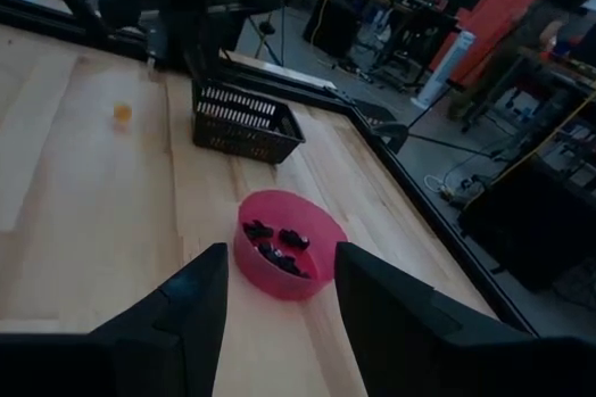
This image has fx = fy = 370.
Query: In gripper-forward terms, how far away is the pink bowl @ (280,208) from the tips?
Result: 281 mm.
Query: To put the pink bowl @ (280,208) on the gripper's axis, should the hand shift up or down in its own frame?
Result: Down.
